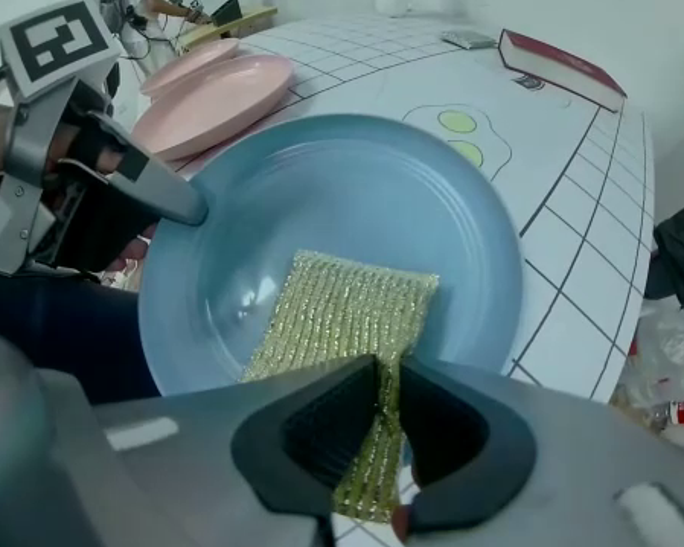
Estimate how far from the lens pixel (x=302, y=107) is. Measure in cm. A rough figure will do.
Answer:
It's about 25 centimetres away.
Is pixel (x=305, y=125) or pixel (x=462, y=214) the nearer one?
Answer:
pixel (x=462, y=214)
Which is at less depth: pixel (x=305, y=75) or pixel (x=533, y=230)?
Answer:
Pixel (x=533, y=230) is closest.
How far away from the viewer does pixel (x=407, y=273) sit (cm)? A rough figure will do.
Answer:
Its depth is about 12 centimetres.
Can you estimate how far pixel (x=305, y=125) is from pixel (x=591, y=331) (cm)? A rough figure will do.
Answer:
They're about 30 centimetres apart.
